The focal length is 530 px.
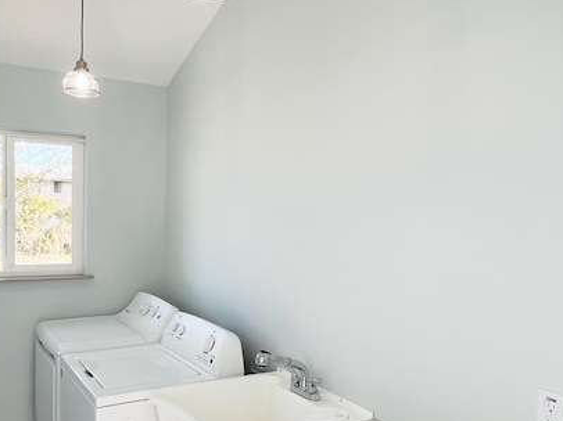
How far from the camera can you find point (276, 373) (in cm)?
223

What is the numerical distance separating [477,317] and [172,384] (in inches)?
49.0

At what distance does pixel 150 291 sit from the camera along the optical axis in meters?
3.45

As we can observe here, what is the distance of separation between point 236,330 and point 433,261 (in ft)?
4.34

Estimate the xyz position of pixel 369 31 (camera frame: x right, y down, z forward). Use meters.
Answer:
(0.30, -0.61, 1.87)

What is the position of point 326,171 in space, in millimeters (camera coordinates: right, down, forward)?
(168, -148, 2045)

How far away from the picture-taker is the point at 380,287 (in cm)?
179

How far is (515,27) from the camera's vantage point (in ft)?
4.60

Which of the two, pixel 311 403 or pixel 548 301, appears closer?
pixel 548 301

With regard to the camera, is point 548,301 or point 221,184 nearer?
point 548,301

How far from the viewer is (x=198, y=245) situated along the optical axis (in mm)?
3062

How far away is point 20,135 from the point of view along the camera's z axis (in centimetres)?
308

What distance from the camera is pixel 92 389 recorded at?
2.01 m

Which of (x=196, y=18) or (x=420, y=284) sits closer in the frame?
(x=420, y=284)

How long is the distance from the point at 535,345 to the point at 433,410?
41 cm

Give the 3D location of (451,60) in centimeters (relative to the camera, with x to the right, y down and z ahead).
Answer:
(48, -42, 157)

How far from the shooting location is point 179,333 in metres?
2.59

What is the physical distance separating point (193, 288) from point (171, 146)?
3.16 feet

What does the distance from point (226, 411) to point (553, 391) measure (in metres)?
1.23

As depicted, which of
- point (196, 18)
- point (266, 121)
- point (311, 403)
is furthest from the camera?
point (196, 18)

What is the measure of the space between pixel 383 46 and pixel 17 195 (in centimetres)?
234

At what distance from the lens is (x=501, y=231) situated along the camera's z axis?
55.4 inches

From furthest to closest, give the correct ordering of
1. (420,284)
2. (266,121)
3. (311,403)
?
(266,121) > (311,403) > (420,284)
